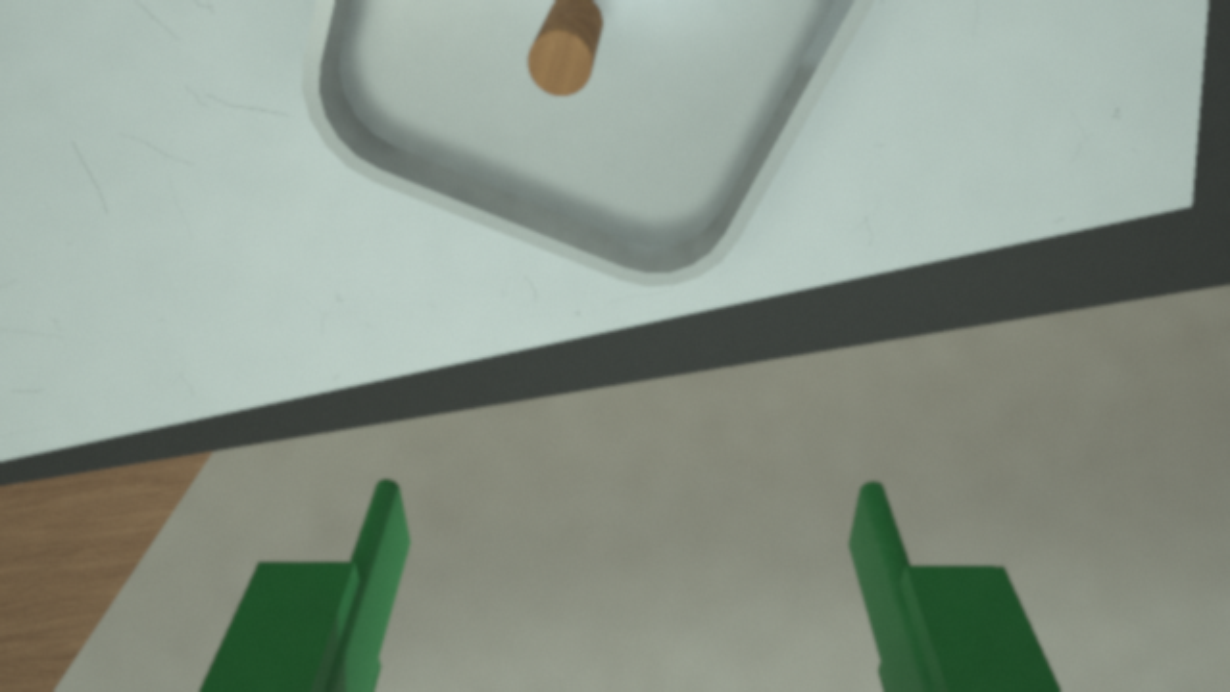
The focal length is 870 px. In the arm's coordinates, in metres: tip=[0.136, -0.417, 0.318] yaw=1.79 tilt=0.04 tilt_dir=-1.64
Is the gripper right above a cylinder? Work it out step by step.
Cylinder: pixel (565, 47)
Where the gripper would land: (651, 88)
Offset right in the picture ≈ -0.029 m
Offset up in the picture ≈ 0.032 m
Picture right, in the arm's axes = (cos(yaw), sin(yaw)) = (cos(1.79), sin(1.79)) = (-0.217, 0.976)
Picture up, in the arm's axes = (-sin(yaw), cos(yaw)) = (-0.976, -0.217)
Move = offset right * picture right + offset up * picture up = -0.029 * (-0.217, 0.976) + 0.032 * (-0.976, -0.217) = (-0.025, -0.035) m
Target = tip + move = (0.136, -0.417) + (-0.025, -0.035) = (0.111, -0.452) m
Length of the move = sqrt((-0.025)^2 + (-0.035)^2) = 0.043 m
Lined up (within 0.02 m)? 0.043 >= 0.02, so no
